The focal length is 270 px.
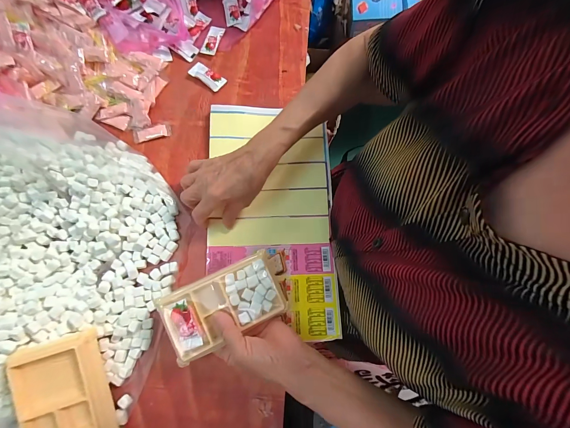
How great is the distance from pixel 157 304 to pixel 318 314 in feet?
0.648

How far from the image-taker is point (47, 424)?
28.7 centimetres

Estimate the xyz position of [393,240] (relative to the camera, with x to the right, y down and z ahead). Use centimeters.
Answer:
(10.5, 2.6, 26.1)

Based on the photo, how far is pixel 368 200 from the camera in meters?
0.283

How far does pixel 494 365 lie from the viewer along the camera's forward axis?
0.577 feet

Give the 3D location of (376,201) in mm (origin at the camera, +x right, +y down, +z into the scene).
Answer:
(93, -13, 274)

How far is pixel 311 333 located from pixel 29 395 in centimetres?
31.3

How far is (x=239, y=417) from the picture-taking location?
0.321 m

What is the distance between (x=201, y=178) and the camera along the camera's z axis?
1.083ft

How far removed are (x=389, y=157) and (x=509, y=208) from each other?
113 mm

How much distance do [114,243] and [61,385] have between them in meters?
0.160

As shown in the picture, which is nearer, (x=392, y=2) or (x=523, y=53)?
(x=523, y=53)

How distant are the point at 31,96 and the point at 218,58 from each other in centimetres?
27.8

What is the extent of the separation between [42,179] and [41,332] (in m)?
0.200

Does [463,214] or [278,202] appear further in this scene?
[278,202]

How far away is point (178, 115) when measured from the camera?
0.415 m

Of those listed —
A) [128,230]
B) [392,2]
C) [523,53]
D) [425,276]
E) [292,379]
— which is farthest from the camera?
[392,2]

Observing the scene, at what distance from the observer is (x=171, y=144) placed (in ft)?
1.323

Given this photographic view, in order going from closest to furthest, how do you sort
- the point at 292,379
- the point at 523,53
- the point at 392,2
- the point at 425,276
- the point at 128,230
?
the point at 523,53, the point at 425,276, the point at 292,379, the point at 128,230, the point at 392,2

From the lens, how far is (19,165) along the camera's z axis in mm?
365

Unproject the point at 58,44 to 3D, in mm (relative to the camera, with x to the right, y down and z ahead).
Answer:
(-332, -249, 396)

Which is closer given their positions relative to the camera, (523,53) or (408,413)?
(523,53)

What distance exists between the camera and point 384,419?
0.267 metres
